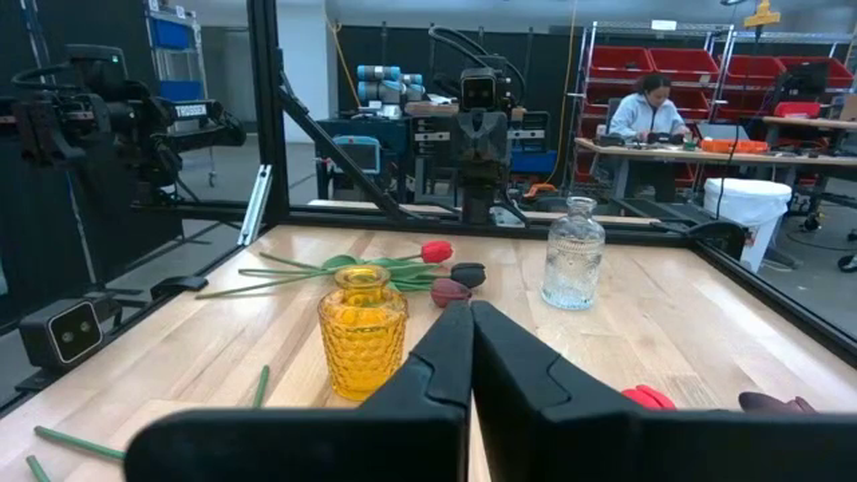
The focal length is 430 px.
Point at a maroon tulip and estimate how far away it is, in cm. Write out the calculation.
Pixel: (447, 289)
Edges: (431, 293), (470, 293)
Size in pixels = 470 - 431 = 39 px
Actual size ≈ 4.5 cm
Depth = focal length · actual size / size in pixels = 430 · 4.5 / 39 = 49.6 cm
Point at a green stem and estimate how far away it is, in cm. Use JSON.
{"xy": [46, 433], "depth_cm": 30.2}
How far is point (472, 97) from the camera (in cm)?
58.1
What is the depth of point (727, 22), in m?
4.06
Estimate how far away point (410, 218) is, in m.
0.76
